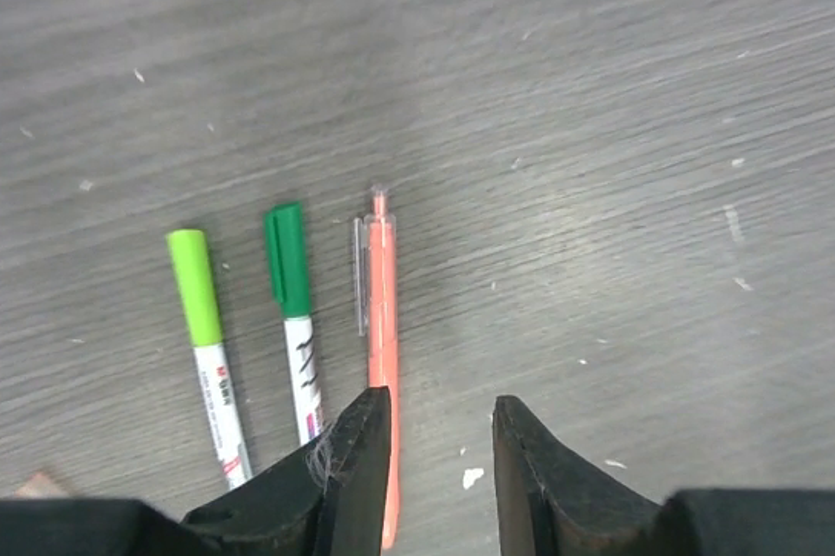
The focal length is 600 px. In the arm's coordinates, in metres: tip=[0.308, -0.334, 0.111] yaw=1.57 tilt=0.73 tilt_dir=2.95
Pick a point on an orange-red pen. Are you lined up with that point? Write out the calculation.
Orange-red pen: pixel (373, 231)
Where the gripper would land, going straight down: (400, 337)
Offset right in the picture ≈ -0.010 m
Offset up in the picture ≈ 0.040 m
Picture right, in the arm's axes = (cos(yaw), sin(yaw)) = (cos(1.57), sin(1.57)) = (0.001, 1.000)
Picture up, in the arm's axes = (-sin(yaw), cos(yaw)) = (-1.000, 0.001)
Move = offset right · picture right + offset up · picture up = -0.010 · (0.001, 1.000) + 0.040 · (-1.000, 0.001) = (-0.040, -0.010) m
New position = tip + move = (0.308, -0.334) + (-0.040, -0.010) = (0.268, -0.344) m
Distance to move = √((-0.040)² + (-0.010)²) = 0.041 m
Lined up (within 0.02 m)? 0.041 ≥ 0.02, so no
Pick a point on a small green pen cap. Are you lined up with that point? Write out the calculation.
Small green pen cap: pixel (284, 220)
Where the gripper would land, going straight down: (400, 337)
Offset right in the picture ≈ -0.041 m
Offset up in the picture ≈ 0.044 m
Picture right, in the arm's axes = (cos(yaw), sin(yaw)) = (cos(1.57), sin(1.57)) = (0.001, 1.000)
Picture up, in the arm's axes = (-sin(yaw), cos(yaw)) = (-1.000, 0.001)
Move = offset right · picture right + offset up · picture up = -0.041 · (0.001, 1.000) + 0.044 · (-1.000, 0.001) = (-0.044, -0.041) m
New position = tip + move = (0.308, -0.334) + (-0.044, -0.041) = (0.264, -0.375) m
Distance to move = √((-0.044)² + (-0.041)²) = 0.060 m
Lined up (within 0.02 m)? 0.060 ≥ 0.02, so no
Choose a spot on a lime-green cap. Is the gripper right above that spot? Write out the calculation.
Lime-green cap: pixel (186, 243)
Where the gripper would land, going straight down: (400, 337)
Offset right in the picture ≈ -0.075 m
Offset up in the picture ≈ 0.035 m
Picture right, in the arm's axes = (cos(yaw), sin(yaw)) = (cos(1.57), sin(1.57)) = (0.001, 1.000)
Picture up, in the arm's axes = (-sin(yaw), cos(yaw)) = (-1.000, 0.001)
Move = offset right · picture right + offset up · picture up = -0.075 · (0.001, 1.000) + 0.035 · (-1.000, 0.001) = (-0.035, -0.075) m
New position = tip + move = (0.308, -0.334) + (-0.035, -0.075) = (0.273, -0.409) m
Distance to move = √((-0.035)² + (-0.075)²) = 0.083 m
Lined up (within 0.02 m)? 0.083 ≥ 0.02, so no
